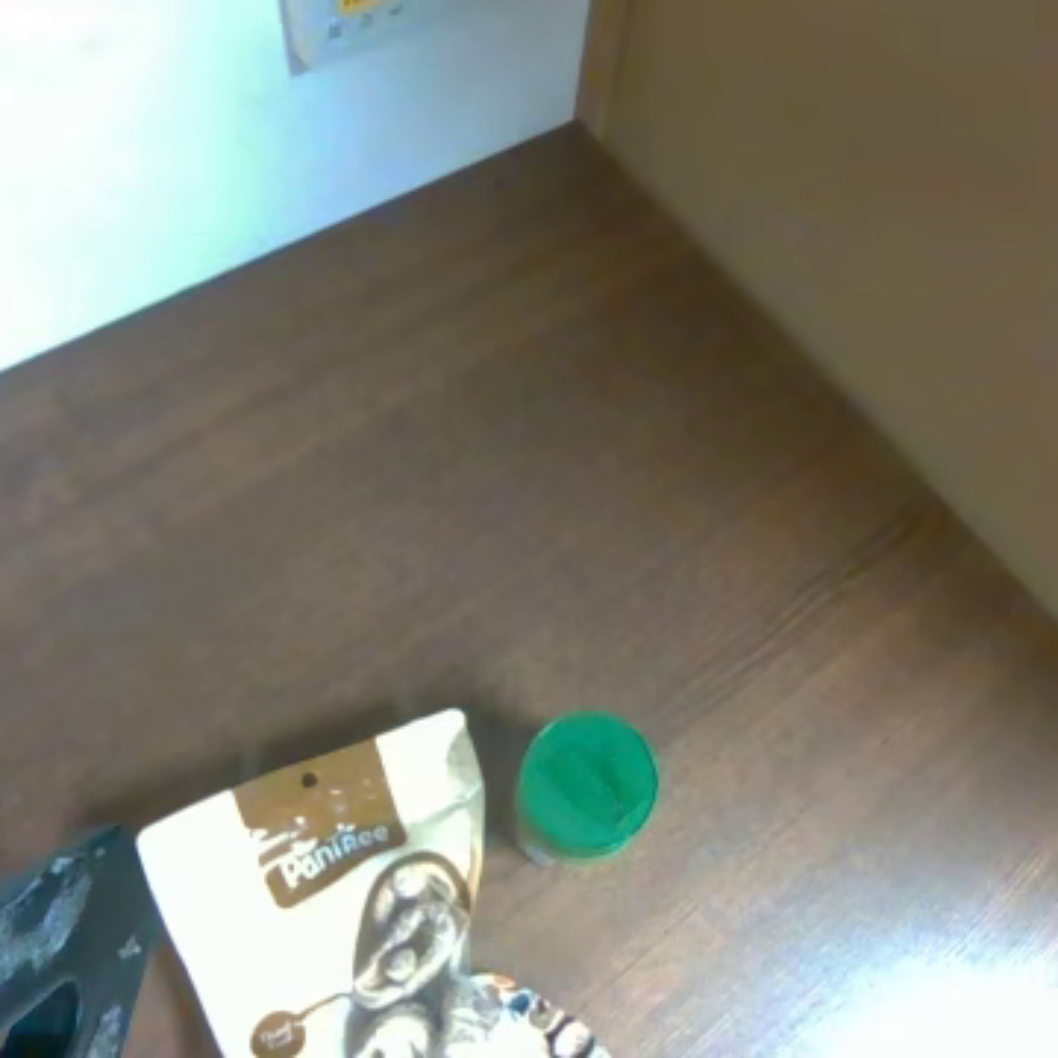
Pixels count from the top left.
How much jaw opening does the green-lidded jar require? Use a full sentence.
A grasp on the green-lidded jar requires a jaw opening of about 2.6 in.
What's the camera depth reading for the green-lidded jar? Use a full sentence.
In camera coordinates, the green-lidded jar has a depth of 17.8 in.
